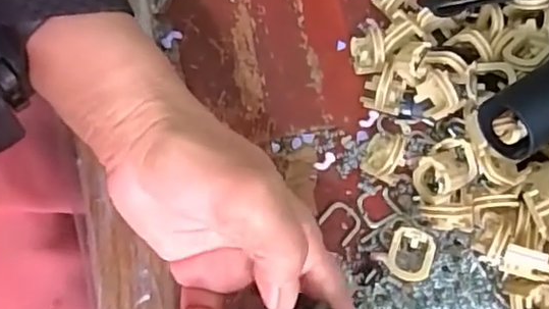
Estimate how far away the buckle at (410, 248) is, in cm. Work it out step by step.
Endpoints: (420, 229), (401, 280)
Physical size ≈ 2.6 cm
Size in the image = √((420 − 401)² + (280 − 229)²) = 54 px
Focal length ≈ 620 px
Depth = focal length × physical size ÷ size in the image = 620 × 2.6 ÷ 54 = 29.9 cm
